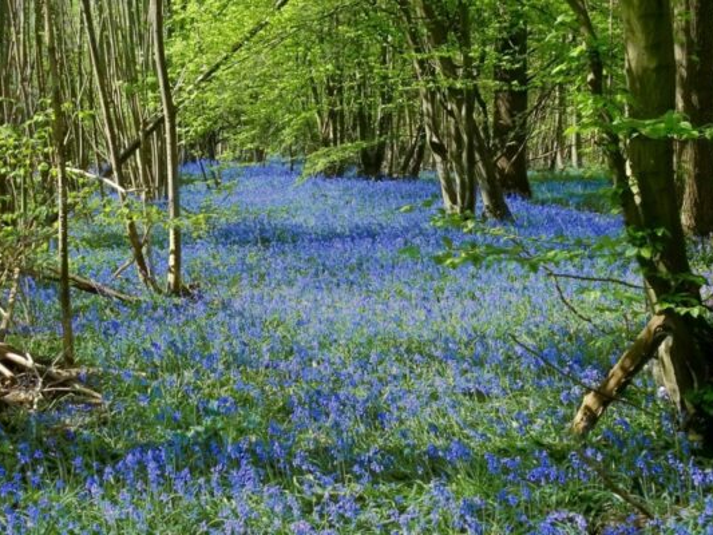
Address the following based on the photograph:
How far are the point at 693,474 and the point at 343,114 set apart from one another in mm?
22715

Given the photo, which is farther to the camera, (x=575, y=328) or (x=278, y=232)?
(x=278, y=232)

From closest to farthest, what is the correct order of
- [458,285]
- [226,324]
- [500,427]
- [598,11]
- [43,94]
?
[500,427] → [43,94] → [226,324] → [458,285] → [598,11]

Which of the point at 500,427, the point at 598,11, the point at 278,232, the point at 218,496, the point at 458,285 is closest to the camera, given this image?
the point at 218,496

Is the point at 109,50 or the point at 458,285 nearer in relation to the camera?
the point at 458,285

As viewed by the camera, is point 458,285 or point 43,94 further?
point 458,285

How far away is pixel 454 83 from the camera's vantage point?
10.5m

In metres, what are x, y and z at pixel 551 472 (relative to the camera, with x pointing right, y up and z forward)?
(0.85, -0.89, 3.44)

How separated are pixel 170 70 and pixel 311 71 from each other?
185 inches

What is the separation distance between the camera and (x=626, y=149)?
3.74 meters

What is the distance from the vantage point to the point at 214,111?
14819 millimetres

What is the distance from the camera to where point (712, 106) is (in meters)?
9.65

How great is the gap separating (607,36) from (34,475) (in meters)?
3.74

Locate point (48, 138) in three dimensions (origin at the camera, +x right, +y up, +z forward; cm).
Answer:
(-290, 122, 718)

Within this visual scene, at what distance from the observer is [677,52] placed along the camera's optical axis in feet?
30.7

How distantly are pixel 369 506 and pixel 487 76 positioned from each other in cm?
1135

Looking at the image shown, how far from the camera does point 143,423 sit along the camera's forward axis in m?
4.47

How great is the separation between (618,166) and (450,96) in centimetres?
903

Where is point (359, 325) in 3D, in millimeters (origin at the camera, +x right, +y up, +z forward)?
(20, -484, 6487)

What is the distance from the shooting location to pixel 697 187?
33.0 ft

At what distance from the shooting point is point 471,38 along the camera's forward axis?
41.8ft

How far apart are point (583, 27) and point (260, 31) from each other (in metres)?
7.30

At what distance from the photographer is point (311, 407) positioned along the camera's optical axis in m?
4.66
